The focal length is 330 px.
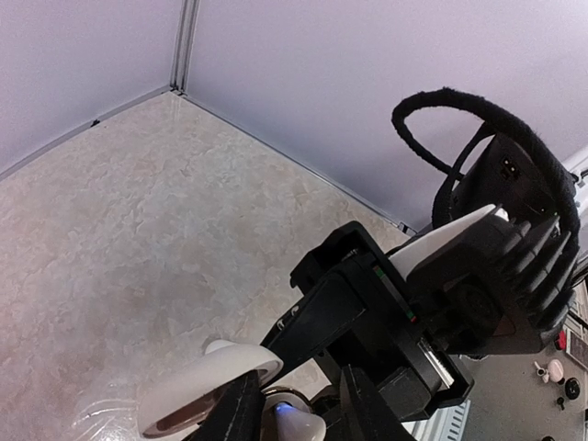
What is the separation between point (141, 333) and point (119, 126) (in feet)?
1.390

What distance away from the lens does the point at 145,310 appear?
364mm

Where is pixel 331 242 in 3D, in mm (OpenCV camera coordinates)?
(16, 9, 143)

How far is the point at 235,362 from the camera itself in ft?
0.286

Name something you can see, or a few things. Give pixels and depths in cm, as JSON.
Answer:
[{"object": "open charging case", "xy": [208, 380], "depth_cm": 8.2}]

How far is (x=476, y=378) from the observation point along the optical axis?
1.393 feet

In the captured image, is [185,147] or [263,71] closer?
[185,147]

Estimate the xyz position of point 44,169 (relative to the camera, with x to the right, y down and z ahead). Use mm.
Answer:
(-435, -90, 443)

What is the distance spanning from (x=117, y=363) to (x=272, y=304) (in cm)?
21.5

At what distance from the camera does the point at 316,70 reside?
582 millimetres

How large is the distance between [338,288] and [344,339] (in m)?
0.026

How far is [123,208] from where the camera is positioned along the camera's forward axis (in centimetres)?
45.0

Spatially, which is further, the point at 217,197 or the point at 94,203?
the point at 217,197

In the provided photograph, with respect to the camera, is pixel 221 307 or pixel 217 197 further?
pixel 217 197

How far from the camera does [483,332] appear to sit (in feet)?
0.233

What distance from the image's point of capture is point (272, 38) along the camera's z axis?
22.89 inches

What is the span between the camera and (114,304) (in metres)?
0.354

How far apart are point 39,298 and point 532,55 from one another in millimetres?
791
